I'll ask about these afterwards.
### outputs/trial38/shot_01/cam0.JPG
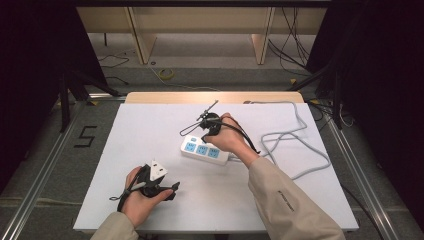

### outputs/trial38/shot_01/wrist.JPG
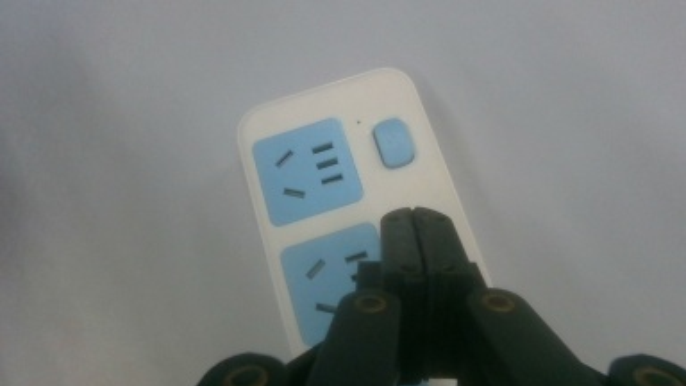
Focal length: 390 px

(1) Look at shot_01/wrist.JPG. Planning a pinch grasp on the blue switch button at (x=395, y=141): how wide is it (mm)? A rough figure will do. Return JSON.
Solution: {"result_mm": 13}
